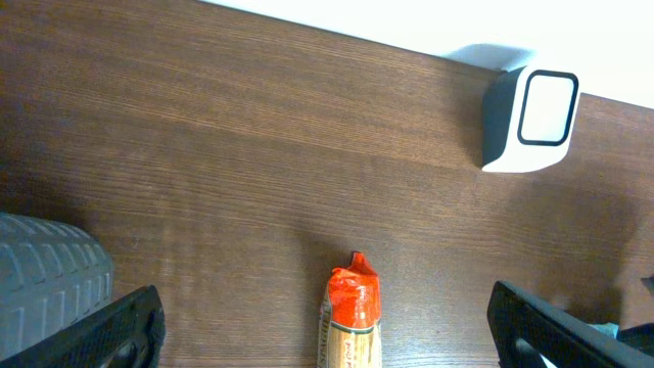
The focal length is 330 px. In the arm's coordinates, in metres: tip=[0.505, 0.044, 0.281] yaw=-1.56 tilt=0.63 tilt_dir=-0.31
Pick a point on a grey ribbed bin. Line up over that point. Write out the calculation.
Grey ribbed bin: at (55, 262)
Going straight down, the gripper lands at: (270, 248)
Error right in the picture ~ -0.156 m
Error up in the picture ~ -0.004 m
Picture right, in the arm's axes = (cos(yaw), sin(yaw)) = (cos(-1.56), sin(-1.56)) = (0.011, -1.000)
Picture up, in the arm's axes = (-sin(yaw), cos(yaw)) = (1.000, 0.011)
Move = error right * picture right + error up * picture up = -0.156 * (0.011, -1.000) + (-0.004) * (1.000, 0.011) = (-0.006, 0.156) m
Goal = tip + move = (0.505, 0.044) + (-0.006, 0.156) = (0.499, 0.200) m
Length of the move = sqrt((-0.006)**2 + 0.156**2) = 0.156 m
Lined up before the move (within 0.02 m)? 0.156 >= 0.02, so no
